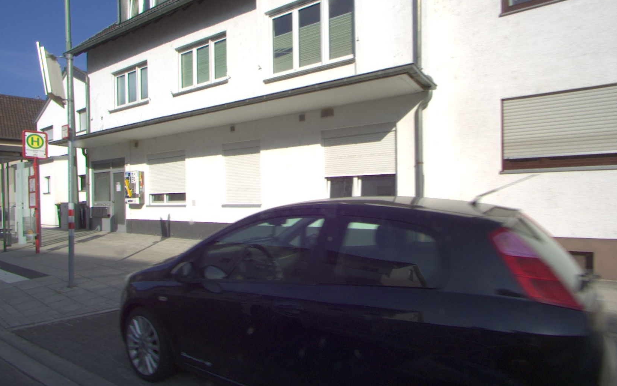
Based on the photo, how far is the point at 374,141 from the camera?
25.2 feet

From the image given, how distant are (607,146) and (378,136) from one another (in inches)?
148

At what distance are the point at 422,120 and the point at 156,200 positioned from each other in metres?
8.83

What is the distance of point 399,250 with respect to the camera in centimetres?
322

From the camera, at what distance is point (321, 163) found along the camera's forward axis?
329 inches

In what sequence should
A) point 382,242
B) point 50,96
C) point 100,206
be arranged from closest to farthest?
point 382,242, point 50,96, point 100,206

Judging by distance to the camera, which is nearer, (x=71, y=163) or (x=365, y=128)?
(x=365, y=128)

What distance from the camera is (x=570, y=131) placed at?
6242 mm

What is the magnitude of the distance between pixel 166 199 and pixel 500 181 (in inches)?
369

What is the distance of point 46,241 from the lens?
35.0ft

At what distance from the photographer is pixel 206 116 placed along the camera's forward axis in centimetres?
900

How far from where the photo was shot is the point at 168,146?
1132 cm

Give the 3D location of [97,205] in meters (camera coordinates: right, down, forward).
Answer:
(-7.85, 0.43, 13.64)

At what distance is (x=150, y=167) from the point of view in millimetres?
11955

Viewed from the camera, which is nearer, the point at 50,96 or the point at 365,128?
the point at 50,96

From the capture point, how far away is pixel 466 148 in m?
7.10

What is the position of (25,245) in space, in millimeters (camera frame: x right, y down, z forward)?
(-7791, 1377, 10020)

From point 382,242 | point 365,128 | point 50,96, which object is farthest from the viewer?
point 365,128

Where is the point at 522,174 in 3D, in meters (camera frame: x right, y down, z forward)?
(3.80, -0.32, 6.59)

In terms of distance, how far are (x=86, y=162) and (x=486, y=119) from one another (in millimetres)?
16118

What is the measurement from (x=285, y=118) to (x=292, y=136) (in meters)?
0.49

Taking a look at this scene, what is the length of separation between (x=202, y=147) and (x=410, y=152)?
5998 millimetres

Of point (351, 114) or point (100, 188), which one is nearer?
point (351, 114)
